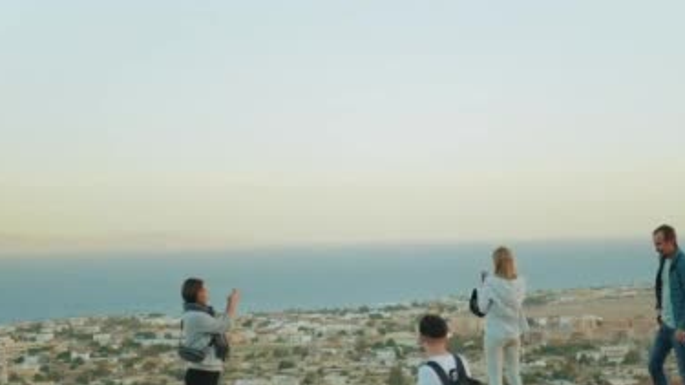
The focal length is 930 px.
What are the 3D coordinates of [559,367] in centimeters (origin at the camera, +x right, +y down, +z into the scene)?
(439, 355, 1852)

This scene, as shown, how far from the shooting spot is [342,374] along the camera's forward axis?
2127 cm

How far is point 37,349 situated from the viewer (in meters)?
28.0

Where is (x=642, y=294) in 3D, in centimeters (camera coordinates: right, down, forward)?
(1454, 496, 4434)

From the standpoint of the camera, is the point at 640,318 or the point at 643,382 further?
the point at 640,318

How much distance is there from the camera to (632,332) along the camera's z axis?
26434 mm

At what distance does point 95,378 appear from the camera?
21835 millimetres

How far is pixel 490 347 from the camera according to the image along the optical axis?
9.03m

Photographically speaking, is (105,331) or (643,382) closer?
(643,382)

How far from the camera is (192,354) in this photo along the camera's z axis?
8.17m

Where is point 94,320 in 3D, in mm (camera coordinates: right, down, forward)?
(-10394, 5380, 39668)

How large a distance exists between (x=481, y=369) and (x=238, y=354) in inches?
414

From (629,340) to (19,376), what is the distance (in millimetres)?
15530

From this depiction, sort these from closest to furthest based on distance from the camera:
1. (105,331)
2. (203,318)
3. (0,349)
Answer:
(203,318)
(0,349)
(105,331)

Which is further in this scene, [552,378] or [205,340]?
[552,378]

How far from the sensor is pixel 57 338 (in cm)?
3107

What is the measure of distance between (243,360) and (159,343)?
4265 mm

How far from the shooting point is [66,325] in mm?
36365

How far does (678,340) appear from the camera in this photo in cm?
859

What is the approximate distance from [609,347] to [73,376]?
1294 centimetres

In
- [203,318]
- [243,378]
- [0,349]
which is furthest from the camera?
[0,349]

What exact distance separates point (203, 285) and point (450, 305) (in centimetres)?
3370

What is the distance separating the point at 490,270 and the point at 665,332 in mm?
1793
